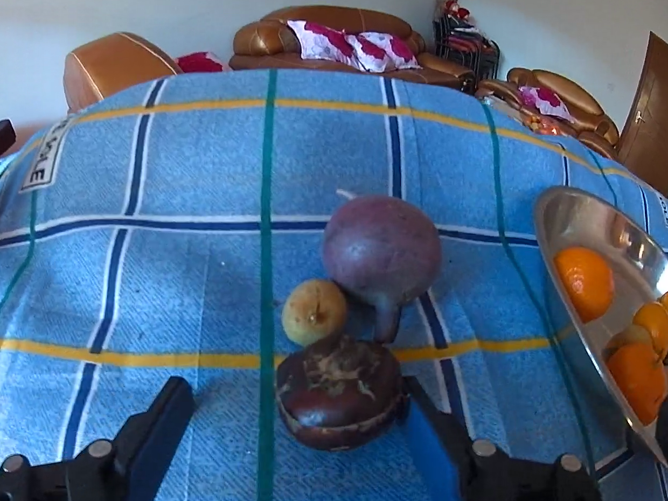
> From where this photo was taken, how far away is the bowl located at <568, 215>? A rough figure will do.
Around 17 centimeters.
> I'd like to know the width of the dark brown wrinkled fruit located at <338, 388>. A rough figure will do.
Around 4 centimeters.
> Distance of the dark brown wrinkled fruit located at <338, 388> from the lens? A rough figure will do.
Around 10 centimeters.
